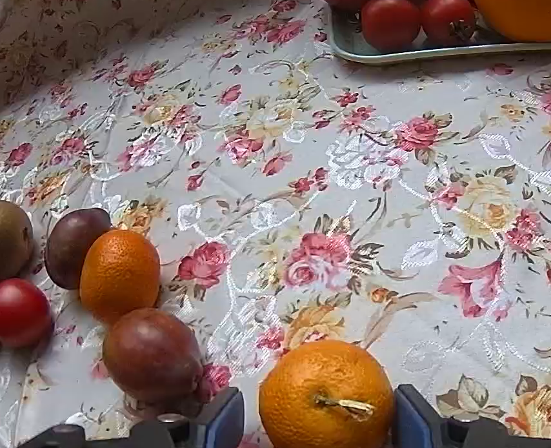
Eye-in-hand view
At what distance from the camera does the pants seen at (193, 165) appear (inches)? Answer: can't see any pants
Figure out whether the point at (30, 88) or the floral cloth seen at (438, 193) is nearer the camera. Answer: floral cloth seen at (438, 193)
